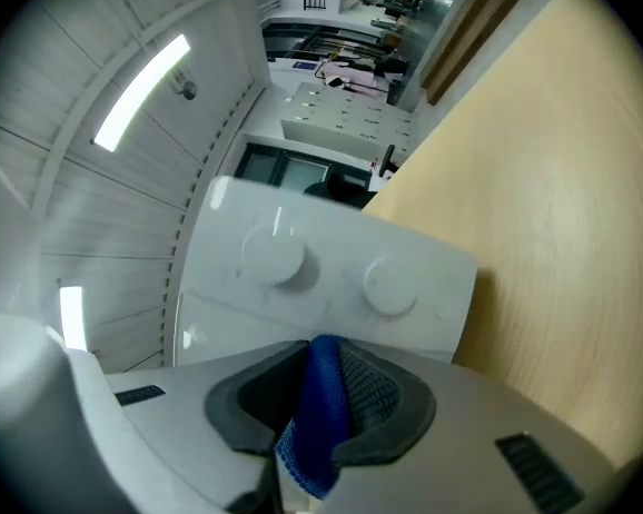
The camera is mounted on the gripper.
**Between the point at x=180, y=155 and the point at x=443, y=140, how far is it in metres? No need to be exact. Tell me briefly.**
Around 2.7 m, point to point.

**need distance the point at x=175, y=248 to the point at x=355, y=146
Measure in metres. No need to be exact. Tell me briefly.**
Around 3.0 m.

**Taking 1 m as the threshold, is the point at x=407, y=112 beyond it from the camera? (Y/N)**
Y

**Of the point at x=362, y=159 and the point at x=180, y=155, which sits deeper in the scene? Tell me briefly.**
the point at x=362, y=159

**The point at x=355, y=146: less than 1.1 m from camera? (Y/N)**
N

